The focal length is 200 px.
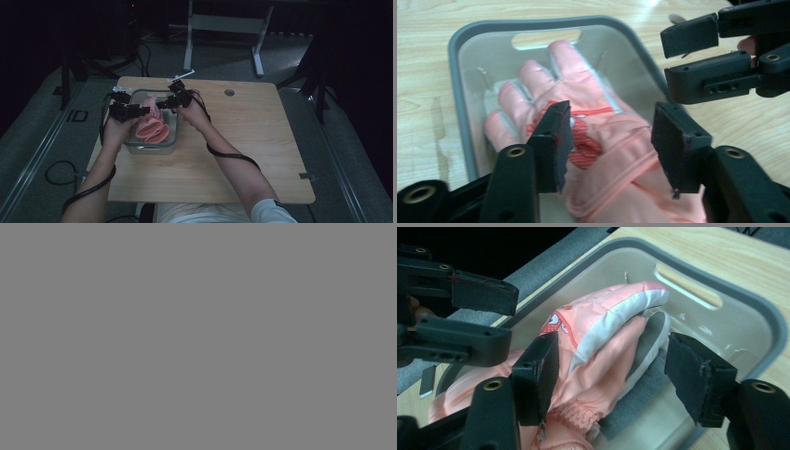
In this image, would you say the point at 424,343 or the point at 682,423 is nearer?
the point at 424,343

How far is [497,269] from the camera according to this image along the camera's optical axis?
1.167 m

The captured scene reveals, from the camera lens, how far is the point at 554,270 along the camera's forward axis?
1.115m

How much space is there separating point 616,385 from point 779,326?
12.7cm

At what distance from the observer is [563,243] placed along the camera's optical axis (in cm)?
121.1

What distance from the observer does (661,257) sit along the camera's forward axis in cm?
20.9

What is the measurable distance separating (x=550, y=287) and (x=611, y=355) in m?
0.114

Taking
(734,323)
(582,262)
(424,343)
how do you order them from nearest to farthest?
(424,343)
(734,323)
(582,262)

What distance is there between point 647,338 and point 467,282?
6.40 inches

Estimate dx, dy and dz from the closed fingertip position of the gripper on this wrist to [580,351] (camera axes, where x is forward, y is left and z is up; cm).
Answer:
(3.2, 1.8, 0.0)

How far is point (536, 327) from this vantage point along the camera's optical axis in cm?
24.1

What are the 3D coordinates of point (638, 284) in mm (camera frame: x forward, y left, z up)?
(171, -39, 47)

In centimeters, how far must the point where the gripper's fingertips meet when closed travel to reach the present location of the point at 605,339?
3.8

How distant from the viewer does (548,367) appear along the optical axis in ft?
0.264

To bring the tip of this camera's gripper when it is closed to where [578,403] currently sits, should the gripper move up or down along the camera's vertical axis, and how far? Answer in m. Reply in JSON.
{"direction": "down", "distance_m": 0.045}

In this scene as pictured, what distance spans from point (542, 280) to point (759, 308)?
3.484 ft

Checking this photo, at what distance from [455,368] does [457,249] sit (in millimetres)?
1080

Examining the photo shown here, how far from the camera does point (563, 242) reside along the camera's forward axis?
48.01 inches

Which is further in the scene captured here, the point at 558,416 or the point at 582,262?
the point at 582,262

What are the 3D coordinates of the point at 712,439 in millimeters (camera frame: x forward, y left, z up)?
(193, -116, -97)

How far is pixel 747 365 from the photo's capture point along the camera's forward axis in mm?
166

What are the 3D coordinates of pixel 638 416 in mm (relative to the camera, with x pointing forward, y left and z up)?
(213, -49, -83)

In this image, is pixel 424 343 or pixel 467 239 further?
pixel 467 239

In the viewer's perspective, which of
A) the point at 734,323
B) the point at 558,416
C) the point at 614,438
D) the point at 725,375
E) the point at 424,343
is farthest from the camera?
the point at 614,438

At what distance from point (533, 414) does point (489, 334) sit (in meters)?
0.038

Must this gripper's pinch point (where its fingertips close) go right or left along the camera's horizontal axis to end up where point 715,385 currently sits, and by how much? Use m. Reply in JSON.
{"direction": "right", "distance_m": 0.032}

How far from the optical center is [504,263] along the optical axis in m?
1.172
